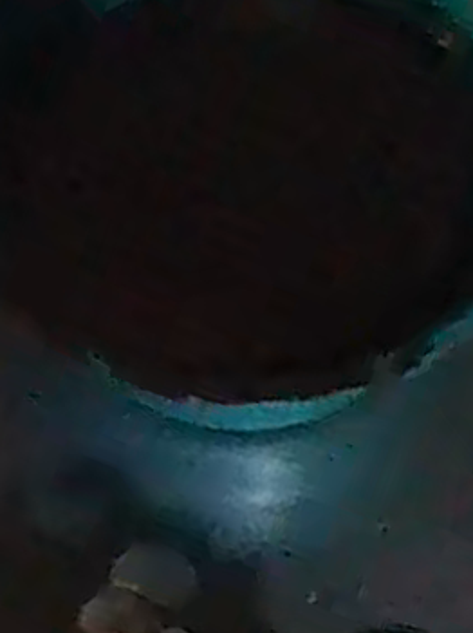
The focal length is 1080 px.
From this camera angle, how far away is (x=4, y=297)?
2.043 ft

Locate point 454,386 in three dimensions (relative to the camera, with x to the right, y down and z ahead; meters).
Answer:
(0.123, 0.040, 0.616)

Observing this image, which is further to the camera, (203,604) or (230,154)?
(230,154)

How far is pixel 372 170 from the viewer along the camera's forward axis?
61.6 cm

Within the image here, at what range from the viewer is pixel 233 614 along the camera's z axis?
1.856 ft

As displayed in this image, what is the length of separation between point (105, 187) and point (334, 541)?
23.7 centimetres

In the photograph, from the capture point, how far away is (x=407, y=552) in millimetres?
589

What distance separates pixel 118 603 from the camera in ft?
1.82

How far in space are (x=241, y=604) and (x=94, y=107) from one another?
28.9 centimetres

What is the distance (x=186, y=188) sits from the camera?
627 mm

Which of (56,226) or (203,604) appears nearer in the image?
(203,604)

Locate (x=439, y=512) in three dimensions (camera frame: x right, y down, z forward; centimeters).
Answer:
(11.3, 10.9, 59.7)

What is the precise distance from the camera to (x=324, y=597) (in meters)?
0.57

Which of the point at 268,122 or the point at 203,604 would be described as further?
the point at 268,122

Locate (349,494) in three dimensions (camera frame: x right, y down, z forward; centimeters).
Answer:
(6.2, 9.7, 58.7)

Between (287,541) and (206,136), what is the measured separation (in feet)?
0.76

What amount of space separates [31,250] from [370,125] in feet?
0.66

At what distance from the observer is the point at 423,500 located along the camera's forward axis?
597 mm

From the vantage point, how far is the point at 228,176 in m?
0.63

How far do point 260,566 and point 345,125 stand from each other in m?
0.25
